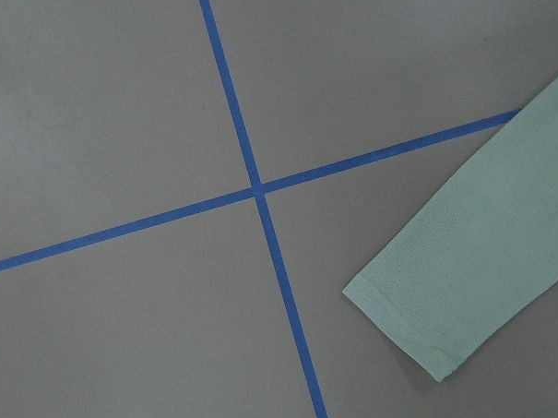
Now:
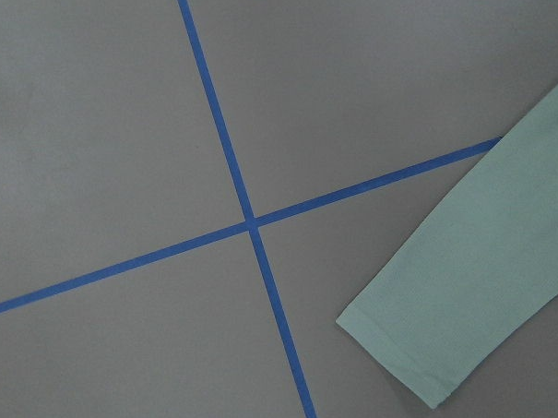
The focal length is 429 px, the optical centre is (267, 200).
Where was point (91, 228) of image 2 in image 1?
[91, 189]
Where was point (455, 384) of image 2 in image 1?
[461, 358]
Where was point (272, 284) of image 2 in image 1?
[278, 252]
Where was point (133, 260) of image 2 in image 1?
[134, 224]
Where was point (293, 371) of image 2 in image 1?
[297, 341]
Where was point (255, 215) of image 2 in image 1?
[262, 181]
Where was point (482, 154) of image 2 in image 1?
[500, 126]
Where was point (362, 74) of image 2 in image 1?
[378, 37]
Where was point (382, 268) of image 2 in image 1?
[391, 239]
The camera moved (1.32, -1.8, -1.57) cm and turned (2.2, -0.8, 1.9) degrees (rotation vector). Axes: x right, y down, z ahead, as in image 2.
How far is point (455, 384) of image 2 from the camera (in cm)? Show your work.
In image 1: (461, 358)
Lens distortion: small
Without the rotation = (461, 358) rotated by (-2.2, 0.8, -1.9) degrees = (477, 371)
Parallax in x = 477 - 455 = 22 px
Pixels from centre = 477 - 267 = 210 px
Depth = (focal length * move right - pixels from centre * move ahead) / parallax = (429 * 1.32 - 210 * (-1.57)) / 22 = (566.28 - (-329.7)) / 22 = 895.98 / 22 = 40.7 cm
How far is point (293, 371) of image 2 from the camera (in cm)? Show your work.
In image 1: (297, 341)
Lens distortion: small
Without the rotation = (297, 341) rotated by (-2.2, 0.8, -1.9) degrees = (308, 358)
Parallax in x = 308 - 293 = 15 px
Pixels from centre = 308 - 267 = 41 px
Depth = (focal length * move right - pixels from centre * move ahead) / parallax = (429 * 1.32 - 41 * (-1.57)) / 15 = (566.28 - (-64.37)) / 15 = 630.65 / 15 = 42.0 cm
